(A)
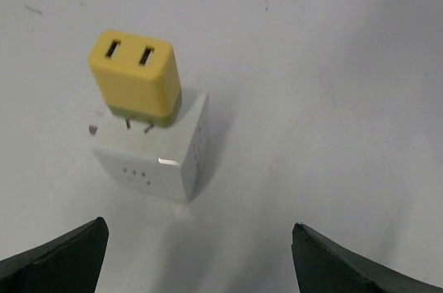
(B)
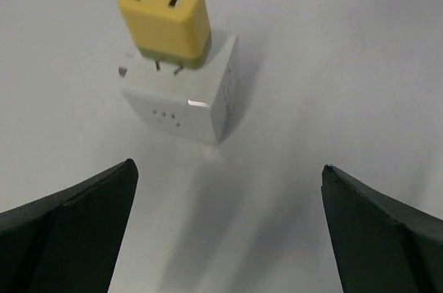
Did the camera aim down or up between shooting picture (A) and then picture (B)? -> down
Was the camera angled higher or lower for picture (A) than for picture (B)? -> higher
